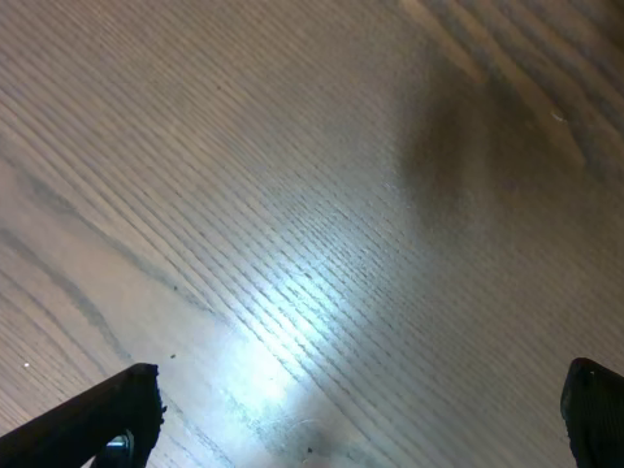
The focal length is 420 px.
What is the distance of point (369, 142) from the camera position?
0.679 ft

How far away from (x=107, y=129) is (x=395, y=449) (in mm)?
237

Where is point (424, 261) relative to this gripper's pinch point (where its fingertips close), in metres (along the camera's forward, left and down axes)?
(0.114, -0.049, -0.020)

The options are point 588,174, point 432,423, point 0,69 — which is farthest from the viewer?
point 0,69

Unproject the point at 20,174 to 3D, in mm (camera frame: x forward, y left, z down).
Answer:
(263, 170, -35)

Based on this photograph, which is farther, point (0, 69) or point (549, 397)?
point (0, 69)

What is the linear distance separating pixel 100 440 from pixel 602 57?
0.223 meters

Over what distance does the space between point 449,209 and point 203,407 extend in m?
0.182

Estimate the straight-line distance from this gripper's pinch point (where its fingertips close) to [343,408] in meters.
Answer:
0.151

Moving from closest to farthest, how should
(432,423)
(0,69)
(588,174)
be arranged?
(588,174), (432,423), (0,69)

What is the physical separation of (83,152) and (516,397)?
0.885ft

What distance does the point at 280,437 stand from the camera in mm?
245

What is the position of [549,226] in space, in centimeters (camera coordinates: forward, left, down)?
(19.1, -11.3, -0.3)

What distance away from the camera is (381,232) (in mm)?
212

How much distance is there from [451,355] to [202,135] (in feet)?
0.571

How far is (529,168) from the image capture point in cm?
18.9

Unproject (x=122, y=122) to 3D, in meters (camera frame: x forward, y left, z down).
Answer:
(0.240, 0.102, -0.061)

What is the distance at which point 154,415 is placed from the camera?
9.8cm

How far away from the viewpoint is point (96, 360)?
27.0cm

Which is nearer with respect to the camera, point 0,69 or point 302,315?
point 302,315

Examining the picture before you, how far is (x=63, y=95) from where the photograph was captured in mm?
248

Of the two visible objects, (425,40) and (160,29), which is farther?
(160,29)

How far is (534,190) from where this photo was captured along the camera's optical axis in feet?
0.623

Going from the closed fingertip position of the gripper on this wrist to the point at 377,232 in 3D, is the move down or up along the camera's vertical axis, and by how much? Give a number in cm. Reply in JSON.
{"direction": "up", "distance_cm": 3.5}

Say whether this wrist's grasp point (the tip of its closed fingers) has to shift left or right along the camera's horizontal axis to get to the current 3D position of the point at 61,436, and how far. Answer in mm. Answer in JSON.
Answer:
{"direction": "left", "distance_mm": 47}

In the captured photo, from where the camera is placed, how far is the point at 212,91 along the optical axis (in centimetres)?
22.4

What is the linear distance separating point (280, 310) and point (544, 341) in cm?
13.7
